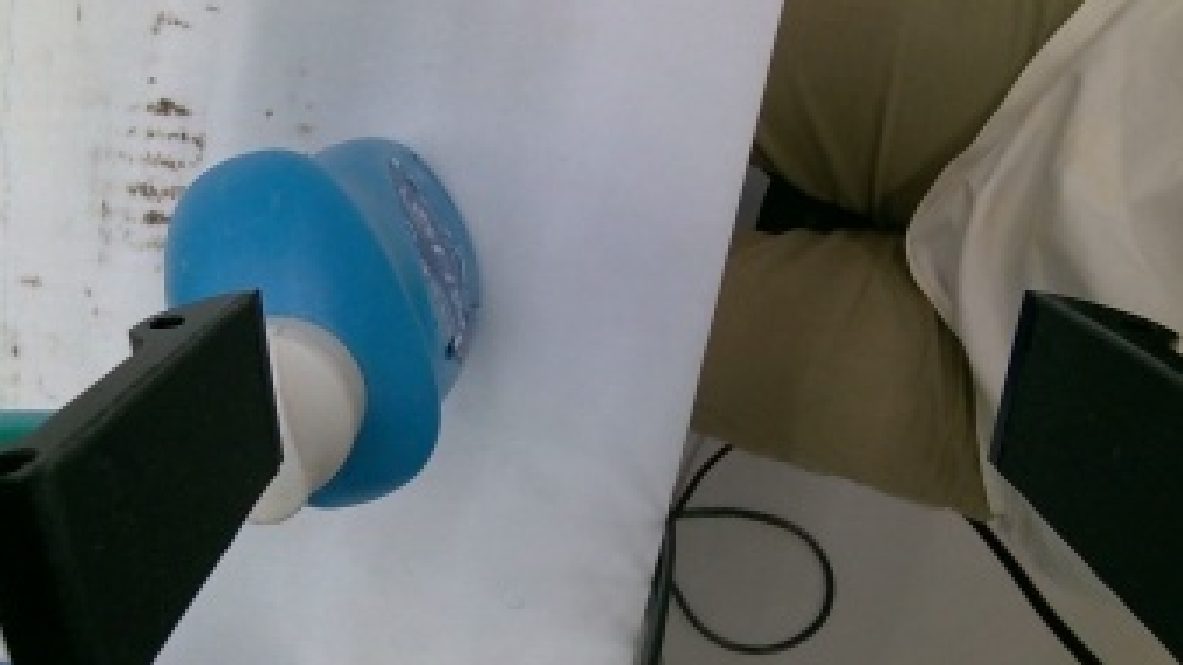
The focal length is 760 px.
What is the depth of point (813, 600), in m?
1.165
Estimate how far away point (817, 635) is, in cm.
117.9
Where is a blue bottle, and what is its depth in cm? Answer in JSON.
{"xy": [327, 229], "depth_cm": 16.1}
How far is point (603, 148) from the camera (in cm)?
31.9
